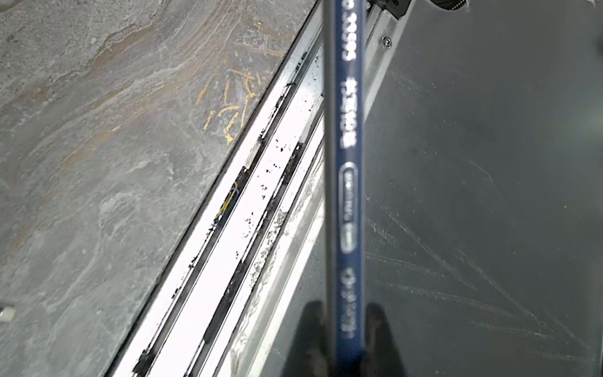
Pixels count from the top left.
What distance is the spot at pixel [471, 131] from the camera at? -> I'd say 41.9 cm.
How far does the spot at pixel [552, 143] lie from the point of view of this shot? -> About 48.7 cm from the camera.
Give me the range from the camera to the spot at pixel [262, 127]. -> Maybe 31.8 cm.
